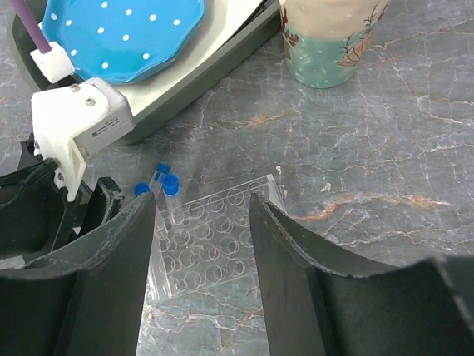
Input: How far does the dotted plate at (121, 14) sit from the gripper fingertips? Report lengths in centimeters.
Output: ~29.8 cm
